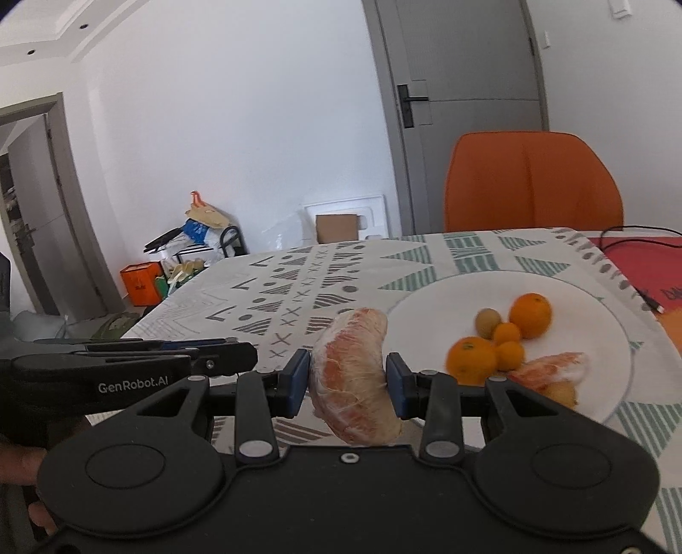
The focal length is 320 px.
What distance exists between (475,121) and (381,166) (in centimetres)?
56.7

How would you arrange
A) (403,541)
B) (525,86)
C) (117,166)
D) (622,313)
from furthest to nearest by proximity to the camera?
(117,166), (525,86), (622,313), (403,541)

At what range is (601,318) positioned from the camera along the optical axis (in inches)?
7.99

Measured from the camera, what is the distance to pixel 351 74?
1406 millimetres

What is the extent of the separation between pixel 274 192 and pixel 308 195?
0.702ft

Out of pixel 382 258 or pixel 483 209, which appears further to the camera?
pixel 483 209

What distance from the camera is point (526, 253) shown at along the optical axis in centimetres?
38.8

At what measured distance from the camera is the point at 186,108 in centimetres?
160.4

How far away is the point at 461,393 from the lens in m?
0.09

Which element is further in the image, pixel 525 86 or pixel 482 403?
pixel 525 86

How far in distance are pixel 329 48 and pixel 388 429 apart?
1.79 meters

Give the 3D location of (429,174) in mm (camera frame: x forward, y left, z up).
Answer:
(1585, -420, 566)

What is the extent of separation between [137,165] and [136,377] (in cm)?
243.7

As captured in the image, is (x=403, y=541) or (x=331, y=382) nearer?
(x=403, y=541)

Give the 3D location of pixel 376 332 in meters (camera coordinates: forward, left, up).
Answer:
(0.128, -0.011, -0.021)

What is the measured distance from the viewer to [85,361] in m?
0.09

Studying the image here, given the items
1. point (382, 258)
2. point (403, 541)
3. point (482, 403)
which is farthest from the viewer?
point (382, 258)

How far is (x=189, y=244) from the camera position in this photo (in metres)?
1.85

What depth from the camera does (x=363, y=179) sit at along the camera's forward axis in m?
1.67

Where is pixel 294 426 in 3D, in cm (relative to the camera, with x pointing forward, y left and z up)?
(22.4, 4.3, -11.2)

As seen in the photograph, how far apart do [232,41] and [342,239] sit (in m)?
1.40

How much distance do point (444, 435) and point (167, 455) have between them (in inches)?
2.29

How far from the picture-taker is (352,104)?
1487 mm
